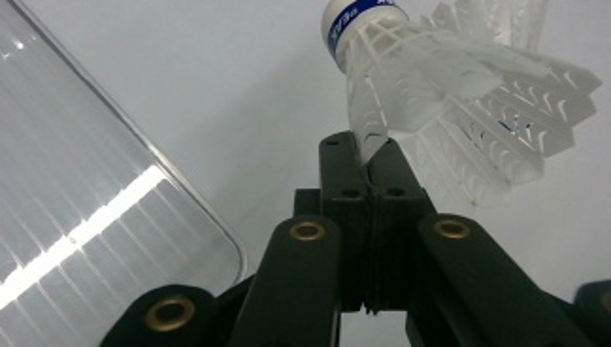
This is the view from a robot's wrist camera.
1. Can you tell how far the point at (x=379, y=140) is from the camera?
[A] 5 centimetres [B] 11 centimetres [C] 7 centimetres [D] 17 centimetres
[B]
2. Can you tell how far the point at (x=93, y=221) is from the camera?
[A] 117 centimetres [B] 35 centimetres [C] 64 centimetres [D] 19 centimetres
[D]
3. Can you tell how far the point at (x=236, y=132) is from the camera?
[A] 14 centimetres [B] 21 centimetres [C] 30 centimetres [D] 10 centimetres
[B]
4. Can you tell how far the point at (x=319, y=308) is from the camera?
[A] 4 centimetres [B] 6 centimetres
[B]
5. Can you tell how far the point at (x=489, y=170) is from the camera?
[A] 13 centimetres [B] 6 centimetres
[A]
